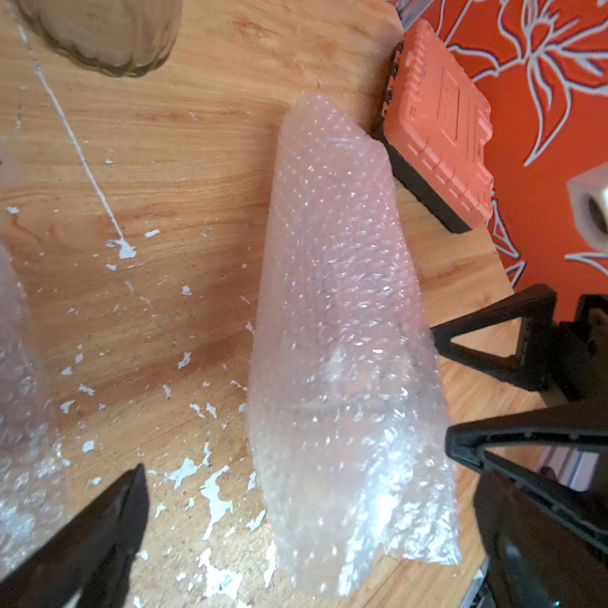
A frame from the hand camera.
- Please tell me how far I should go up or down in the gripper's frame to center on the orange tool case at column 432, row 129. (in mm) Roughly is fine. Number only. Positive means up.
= 68
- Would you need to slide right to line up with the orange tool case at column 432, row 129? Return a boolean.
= true
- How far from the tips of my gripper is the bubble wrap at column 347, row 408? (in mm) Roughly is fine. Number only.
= 59
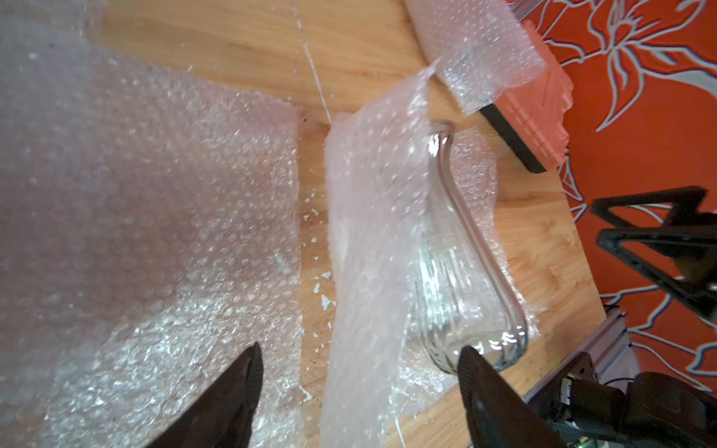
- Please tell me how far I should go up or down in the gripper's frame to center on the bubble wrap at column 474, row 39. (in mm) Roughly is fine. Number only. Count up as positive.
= 134
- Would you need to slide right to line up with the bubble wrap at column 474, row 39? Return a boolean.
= true
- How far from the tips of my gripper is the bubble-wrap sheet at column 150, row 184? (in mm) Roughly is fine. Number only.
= 203
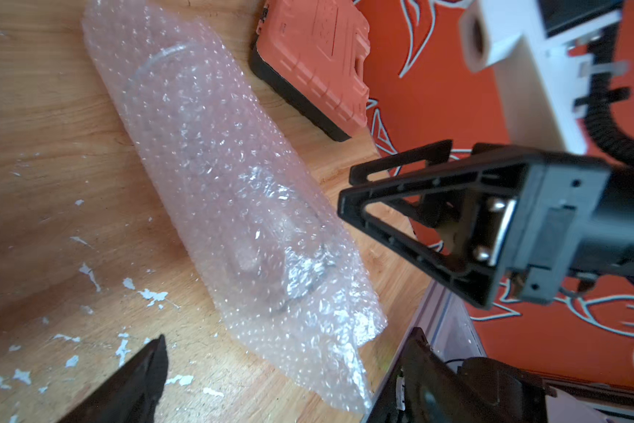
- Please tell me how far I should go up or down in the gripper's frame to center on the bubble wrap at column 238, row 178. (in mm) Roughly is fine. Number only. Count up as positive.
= 30
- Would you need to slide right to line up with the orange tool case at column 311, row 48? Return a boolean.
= true
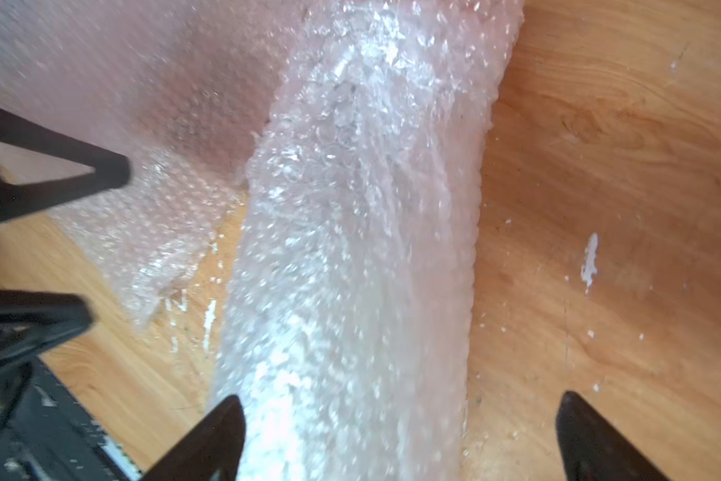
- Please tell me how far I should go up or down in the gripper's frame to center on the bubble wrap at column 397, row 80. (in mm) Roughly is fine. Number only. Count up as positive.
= 68
